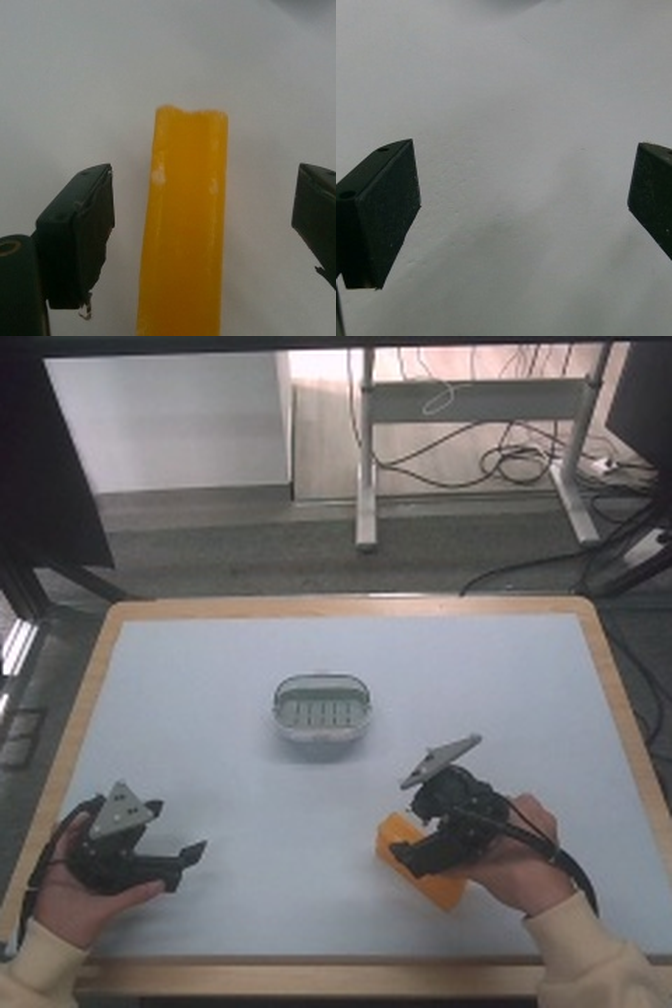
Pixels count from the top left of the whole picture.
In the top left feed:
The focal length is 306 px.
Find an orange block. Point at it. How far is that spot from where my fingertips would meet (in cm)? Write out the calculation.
Where the fingertips would meet: at (203, 185), depth ≈ 11.2 cm
Orange block: at (185, 224), depth ≈ 10.7 cm
Ahead = object depth - fingertip depth = 10.7 - 11.2 = -0.5 cm
Right of the fingertips ≈ -0.6 cm
Down from the fingertips ≈ 1.4 cm
Distance = sqrt(ahead^2 + right^2 + down^2) = sqrt((-0.5)^2 + (-0.6)^2 + 1.4^2) = 1.6 cm
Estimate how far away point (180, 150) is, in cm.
11.4
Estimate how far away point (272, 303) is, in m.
0.164
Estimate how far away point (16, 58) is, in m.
0.198
